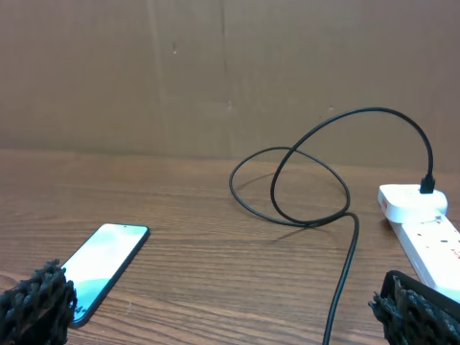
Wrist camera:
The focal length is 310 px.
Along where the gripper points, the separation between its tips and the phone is 21.5cm.
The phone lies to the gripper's left.
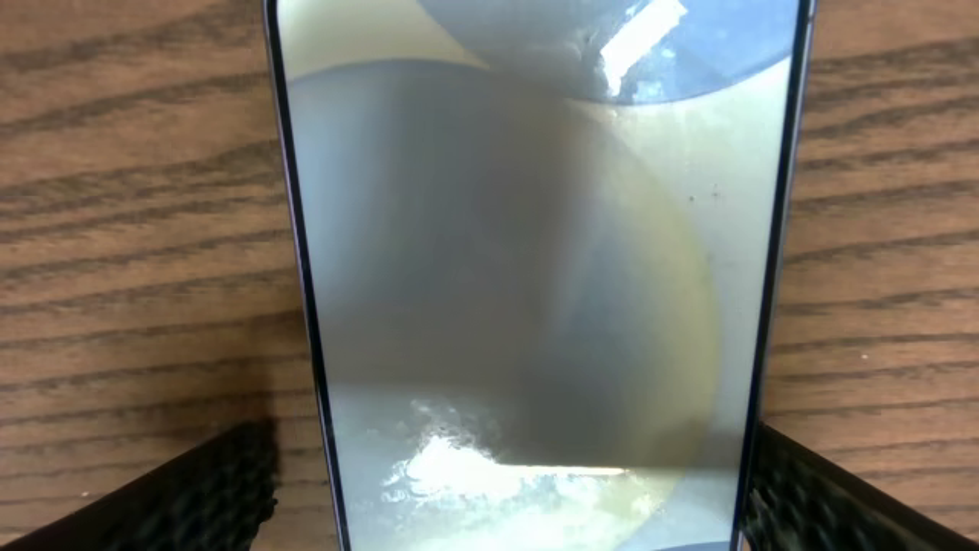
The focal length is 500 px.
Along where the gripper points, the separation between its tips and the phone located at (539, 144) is 1.0cm.
